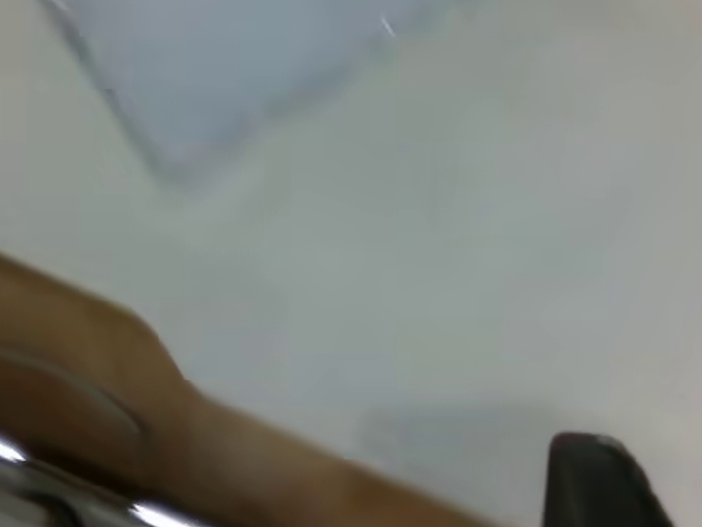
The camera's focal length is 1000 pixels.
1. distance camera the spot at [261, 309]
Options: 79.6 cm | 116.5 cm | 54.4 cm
54.4 cm
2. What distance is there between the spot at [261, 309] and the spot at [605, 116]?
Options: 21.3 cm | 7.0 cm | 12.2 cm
21.3 cm
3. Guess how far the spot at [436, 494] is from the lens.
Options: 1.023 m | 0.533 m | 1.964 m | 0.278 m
0.533 m
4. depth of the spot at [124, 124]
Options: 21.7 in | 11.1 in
21.7 in
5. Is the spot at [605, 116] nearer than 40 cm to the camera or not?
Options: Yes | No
No
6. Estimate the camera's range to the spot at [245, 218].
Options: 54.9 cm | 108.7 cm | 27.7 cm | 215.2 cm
54.9 cm
